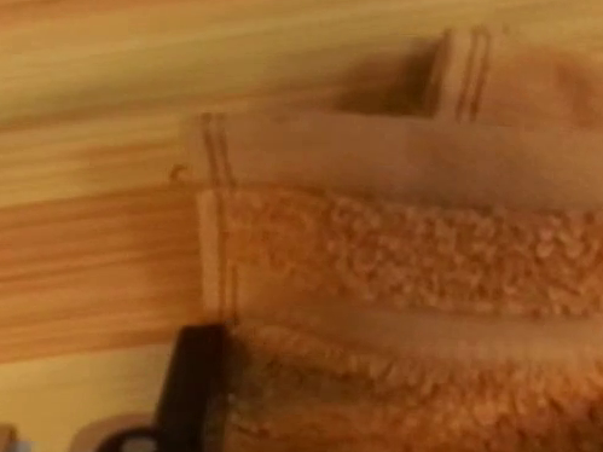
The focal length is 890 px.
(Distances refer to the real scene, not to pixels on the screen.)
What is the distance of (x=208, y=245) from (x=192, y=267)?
0.42 inches

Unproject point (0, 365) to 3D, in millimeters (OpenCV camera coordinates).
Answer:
(-55, 25, 161)

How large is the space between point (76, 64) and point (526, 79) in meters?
0.071

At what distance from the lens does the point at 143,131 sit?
0.479ft

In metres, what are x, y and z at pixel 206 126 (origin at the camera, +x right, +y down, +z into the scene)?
(-0.015, -0.015, 0.139)

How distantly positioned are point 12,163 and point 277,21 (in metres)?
0.049

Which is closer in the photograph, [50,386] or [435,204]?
[435,204]

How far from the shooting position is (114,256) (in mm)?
153

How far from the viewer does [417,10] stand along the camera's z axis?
0.141 metres

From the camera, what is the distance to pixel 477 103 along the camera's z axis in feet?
0.454

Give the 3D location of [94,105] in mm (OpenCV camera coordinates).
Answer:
(-33, -19, 144)

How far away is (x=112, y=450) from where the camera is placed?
11.2 centimetres

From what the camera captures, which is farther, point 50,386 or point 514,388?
point 50,386

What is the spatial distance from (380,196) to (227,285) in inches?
1.16

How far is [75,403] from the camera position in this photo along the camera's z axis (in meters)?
0.164

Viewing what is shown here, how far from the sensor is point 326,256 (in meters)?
0.141

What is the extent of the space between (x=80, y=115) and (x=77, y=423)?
5.9 cm

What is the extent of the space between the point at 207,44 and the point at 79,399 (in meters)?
0.070

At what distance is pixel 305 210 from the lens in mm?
140

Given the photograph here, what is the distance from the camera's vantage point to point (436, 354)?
0.139m

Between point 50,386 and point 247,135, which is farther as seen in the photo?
point 50,386
